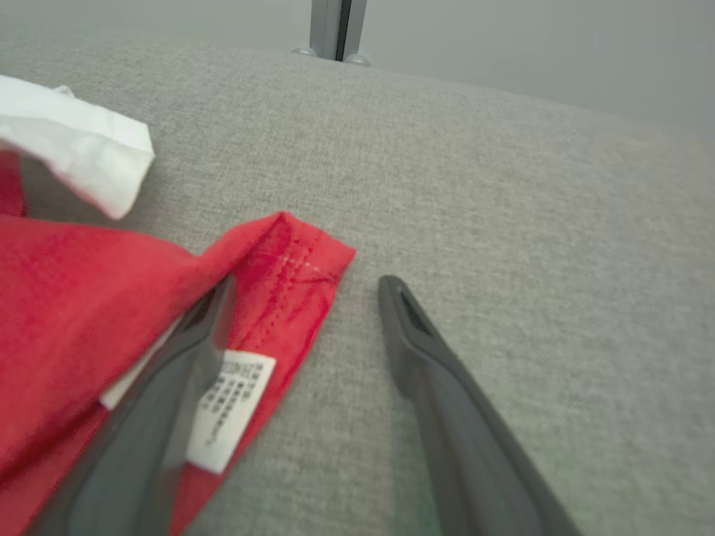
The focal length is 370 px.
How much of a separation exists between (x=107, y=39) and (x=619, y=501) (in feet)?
0.935

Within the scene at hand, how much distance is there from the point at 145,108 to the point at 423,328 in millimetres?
140

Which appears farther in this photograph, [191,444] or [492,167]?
[492,167]

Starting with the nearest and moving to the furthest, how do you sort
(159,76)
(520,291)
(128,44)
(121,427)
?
(121,427) → (520,291) → (159,76) → (128,44)

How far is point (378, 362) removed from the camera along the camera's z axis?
0.299 feet

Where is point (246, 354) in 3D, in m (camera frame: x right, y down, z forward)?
(-0.026, 0.020, 0.082)

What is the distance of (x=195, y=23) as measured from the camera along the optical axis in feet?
1.435

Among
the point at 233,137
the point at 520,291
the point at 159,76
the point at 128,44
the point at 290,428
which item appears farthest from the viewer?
the point at 128,44

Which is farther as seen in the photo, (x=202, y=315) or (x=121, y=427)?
(x=202, y=315)

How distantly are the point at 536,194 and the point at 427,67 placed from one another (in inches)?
15.12

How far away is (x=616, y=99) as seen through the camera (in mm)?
466

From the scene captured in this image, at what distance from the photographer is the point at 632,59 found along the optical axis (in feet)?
1.406

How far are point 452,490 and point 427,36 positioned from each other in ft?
1.600

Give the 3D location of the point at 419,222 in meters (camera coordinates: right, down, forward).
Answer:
(0.020, -0.015, 0.125)

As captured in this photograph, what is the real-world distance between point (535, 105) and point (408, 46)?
0.302 m

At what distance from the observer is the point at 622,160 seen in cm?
18.1

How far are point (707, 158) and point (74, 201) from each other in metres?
0.288

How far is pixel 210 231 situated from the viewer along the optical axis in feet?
0.345

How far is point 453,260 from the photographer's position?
0.117 m

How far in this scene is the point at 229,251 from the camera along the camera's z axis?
0.090 metres

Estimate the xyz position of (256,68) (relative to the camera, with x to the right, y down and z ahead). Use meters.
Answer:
(-0.052, -0.104, 0.183)

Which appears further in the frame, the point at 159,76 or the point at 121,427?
the point at 159,76

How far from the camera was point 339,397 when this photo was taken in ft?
0.276
